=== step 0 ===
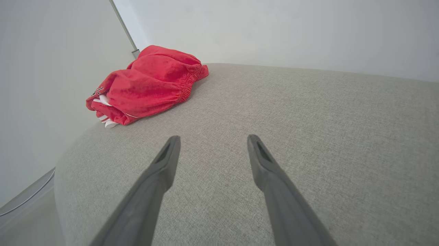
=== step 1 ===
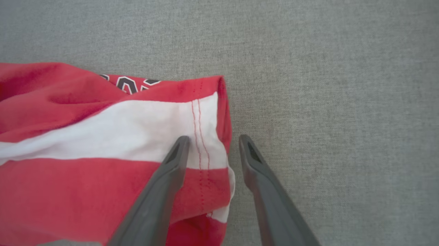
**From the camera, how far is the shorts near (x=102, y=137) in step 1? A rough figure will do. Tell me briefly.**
About 4 inches from the camera.

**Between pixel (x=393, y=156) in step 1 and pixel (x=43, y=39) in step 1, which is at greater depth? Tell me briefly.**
Pixel (x=43, y=39) in step 1, by depth.

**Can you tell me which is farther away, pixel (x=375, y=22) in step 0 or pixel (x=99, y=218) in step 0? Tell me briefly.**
It would be pixel (x=375, y=22) in step 0.

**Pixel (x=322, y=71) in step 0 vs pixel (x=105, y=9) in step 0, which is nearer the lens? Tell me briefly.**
Pixel (x=322, y=71) in step 0 sits closer.

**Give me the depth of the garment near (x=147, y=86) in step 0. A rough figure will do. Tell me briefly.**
Close to 12 inches.

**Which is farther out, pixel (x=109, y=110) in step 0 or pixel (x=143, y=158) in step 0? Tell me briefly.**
Pixel (x=109, y=110) in step 0, by depth.

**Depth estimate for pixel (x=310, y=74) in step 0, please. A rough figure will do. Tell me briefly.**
11 inches.

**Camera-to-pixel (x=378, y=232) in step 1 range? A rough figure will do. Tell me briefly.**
It's roughly 4 inches from the lens.

